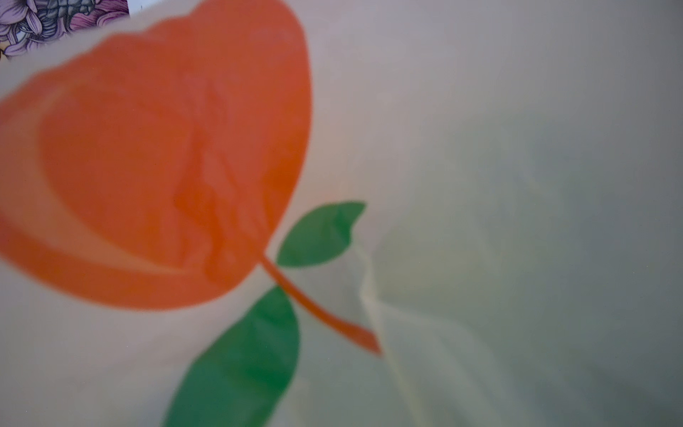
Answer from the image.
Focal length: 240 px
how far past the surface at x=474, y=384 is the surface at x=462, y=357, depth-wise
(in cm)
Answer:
I'd say 4.5 centimetres.
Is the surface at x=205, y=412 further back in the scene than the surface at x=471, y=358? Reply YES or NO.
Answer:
NO
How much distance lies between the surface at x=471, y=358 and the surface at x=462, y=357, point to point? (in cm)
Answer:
Looks like 0.4 centimetres.
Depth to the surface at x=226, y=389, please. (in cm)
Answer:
Approximately 14.6 centimetres.
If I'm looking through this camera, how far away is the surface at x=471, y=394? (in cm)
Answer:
The camera is 8.0 centimetres from the surface at x=471, y=394.
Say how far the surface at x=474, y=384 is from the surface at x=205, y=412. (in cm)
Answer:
The distance is about 9.1 centimetres.
